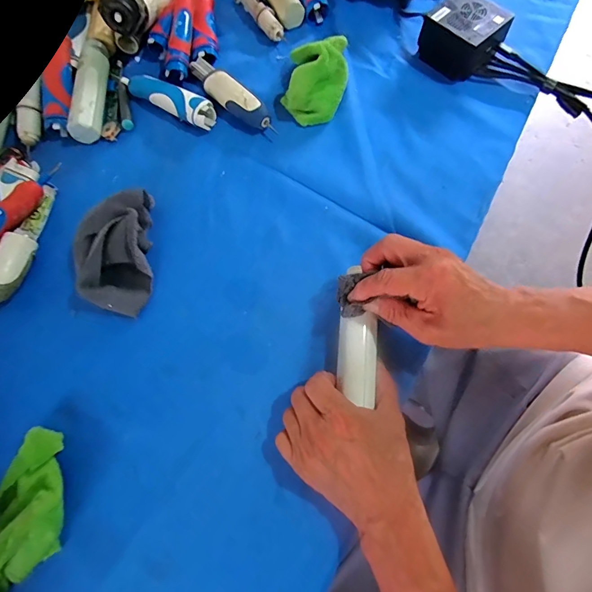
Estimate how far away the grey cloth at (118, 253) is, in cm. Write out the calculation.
Endpoints: (129, 189), (127, 317)
Actual span ≈ 13.4 cm
Span in pixels = √((129 − 127)² + (317 − 189)²) = 128 px
Focal length ≈ 360 px
Distance from the camera = focal length × actual span / span in pixels = 360 × 13.4 / 128 = 37.7 cm
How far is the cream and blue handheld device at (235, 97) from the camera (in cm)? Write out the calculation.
Endpoints: (191, 62), (271, 127)
Actual span ≈ 12.6 cm
Span in pixels = √((271 − 191)² + (127 − 62)²) = 103 px
Distance from the camera = focal length × actual span / span in pixels = 360 × 12.6 / 103 = 44.0 cm
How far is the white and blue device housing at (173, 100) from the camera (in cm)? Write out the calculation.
Endpoints: (120, 79), (216, 120)
Actual span ≈ 12.9 cm
Span in pixels = √((216 − 120)² + (120 − 79)²) = 104 px
Distance from the camera = focal length × actual span / span in pixels = 360 × 12.9 / 104 = 44.7 cm
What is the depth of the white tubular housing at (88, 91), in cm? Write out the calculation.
Endpoints: (95, 39), (82, 144)
Actual span ≈ 13.3 cm
Span in pixels = √((95 − 82)² + (144 − 39)²) = 106 px
Distance from the camera = focal length × actual span / span in pixels = 360 × 13.3 / 106 = 45.2 cm
